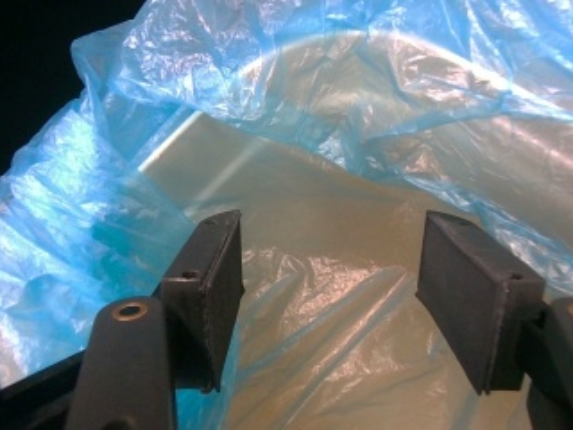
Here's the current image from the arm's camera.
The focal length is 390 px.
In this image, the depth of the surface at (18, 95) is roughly 44.7 inches.
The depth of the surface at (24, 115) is 46.9 inches.
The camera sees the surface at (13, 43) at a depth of 39.9 inches.
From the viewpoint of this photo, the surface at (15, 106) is 45.5 inches away.
